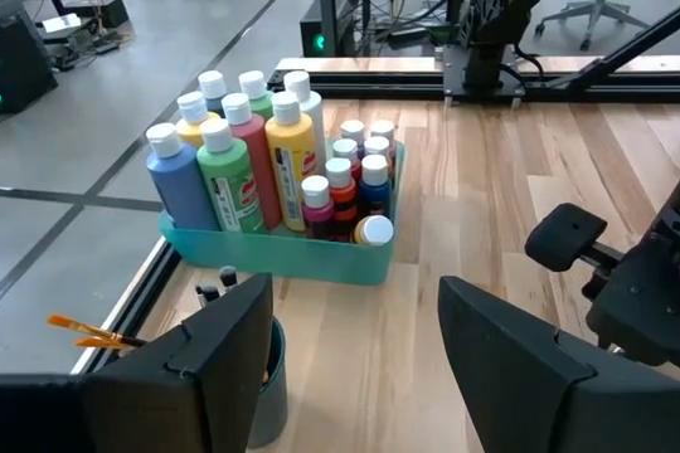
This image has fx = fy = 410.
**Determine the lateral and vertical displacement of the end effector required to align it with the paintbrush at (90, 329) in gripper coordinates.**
0.152 m left, then 0.087 m down

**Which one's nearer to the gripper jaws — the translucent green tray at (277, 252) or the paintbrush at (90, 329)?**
the paintbrush

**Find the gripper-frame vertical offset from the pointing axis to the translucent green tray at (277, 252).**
0.110 m down

